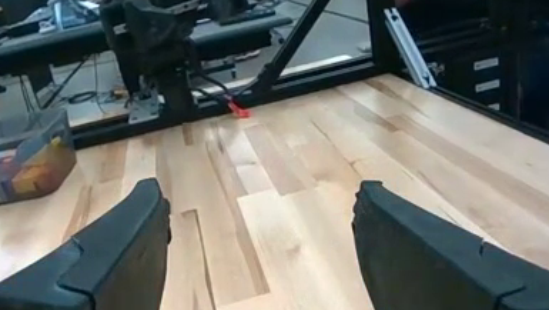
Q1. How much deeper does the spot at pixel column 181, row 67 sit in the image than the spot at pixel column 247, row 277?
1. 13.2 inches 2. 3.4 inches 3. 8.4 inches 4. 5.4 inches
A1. 1. 13.2 inches

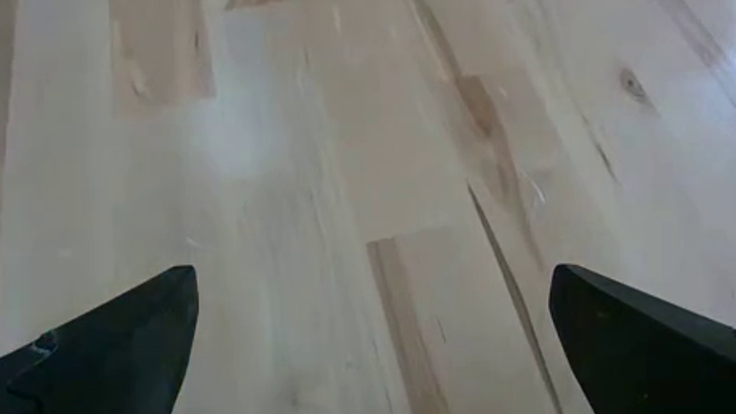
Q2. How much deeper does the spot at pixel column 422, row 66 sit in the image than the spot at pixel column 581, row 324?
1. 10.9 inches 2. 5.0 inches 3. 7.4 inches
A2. 2. 5.0 inches

